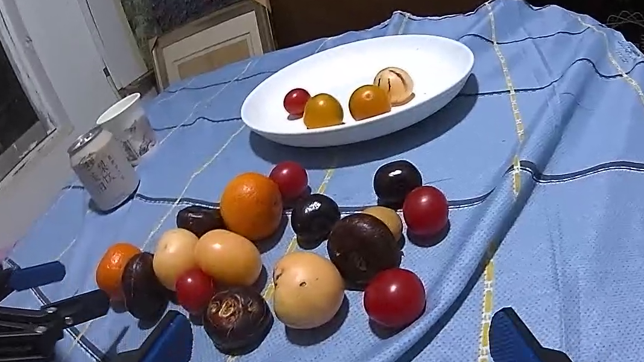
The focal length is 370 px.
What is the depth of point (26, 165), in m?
1.035
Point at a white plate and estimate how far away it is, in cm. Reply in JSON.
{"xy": [438, 65], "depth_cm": 39.6}
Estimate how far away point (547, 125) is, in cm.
24.2
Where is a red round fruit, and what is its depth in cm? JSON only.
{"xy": [394, 297], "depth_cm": 17.1}
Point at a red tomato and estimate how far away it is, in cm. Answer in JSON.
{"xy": [193, 286], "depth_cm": 21.1}
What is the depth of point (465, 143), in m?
0.288
